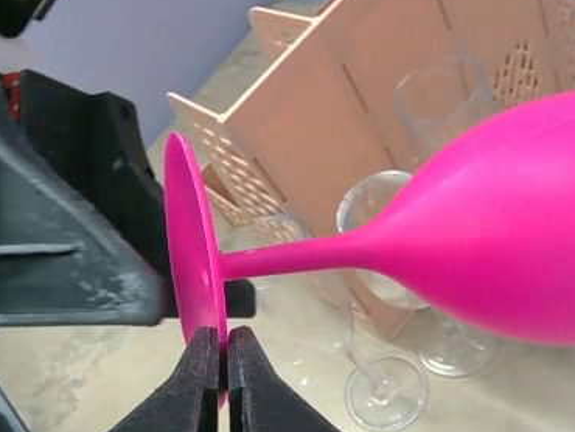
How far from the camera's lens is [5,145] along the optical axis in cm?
18.6

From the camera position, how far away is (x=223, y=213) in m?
0.688

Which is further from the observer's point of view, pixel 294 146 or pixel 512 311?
pixel 294 146

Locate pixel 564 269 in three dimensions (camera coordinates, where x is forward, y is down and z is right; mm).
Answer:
(155, 13, 68)

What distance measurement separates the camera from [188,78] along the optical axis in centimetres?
98.4

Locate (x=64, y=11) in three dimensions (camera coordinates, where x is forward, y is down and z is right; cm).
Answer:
(82.9, -27.8, -30.5)

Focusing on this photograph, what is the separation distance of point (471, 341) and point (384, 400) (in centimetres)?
8.5

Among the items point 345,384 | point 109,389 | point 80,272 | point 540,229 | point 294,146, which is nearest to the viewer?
point 540,229

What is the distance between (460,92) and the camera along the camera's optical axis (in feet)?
1.391

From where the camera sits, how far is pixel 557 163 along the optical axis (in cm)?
15.8

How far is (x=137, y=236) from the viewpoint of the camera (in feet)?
0.816

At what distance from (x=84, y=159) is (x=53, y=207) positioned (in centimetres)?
8.1

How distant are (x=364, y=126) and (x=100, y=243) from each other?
26.2 cm

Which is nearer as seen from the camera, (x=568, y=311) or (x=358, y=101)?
(x=568, y=311)

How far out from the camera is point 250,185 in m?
0.441

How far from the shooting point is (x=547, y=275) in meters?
0.157

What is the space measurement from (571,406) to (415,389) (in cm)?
11.2
